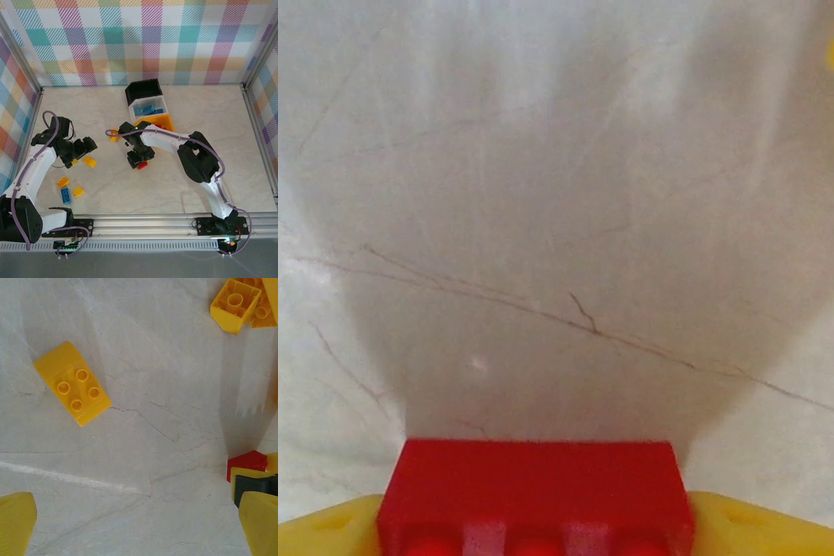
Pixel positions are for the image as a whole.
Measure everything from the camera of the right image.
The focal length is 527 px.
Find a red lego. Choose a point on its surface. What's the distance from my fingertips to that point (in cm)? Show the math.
Where the fingertips would meet: pixel (536, 521), depth ~ 9.3 cm
Red lego: pixel (536, 495), depth ~ 8.2 cm
Ahead = object depth - fingertip depth = 8.2 - 9.3 = -1.1 cm
Right of the fingertips ~ 0.0 cm
Down from the fingertips ~ -0.8 cm
Distance = sqrt(ahead**2 + right**2 + down**2) = sqrt((-1.1)**2 + 0.0**2 + (-0.8)**2) = 1.4 cm
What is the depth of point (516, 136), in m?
0.07
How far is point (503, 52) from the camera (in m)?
0.07
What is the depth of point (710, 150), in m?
0.07
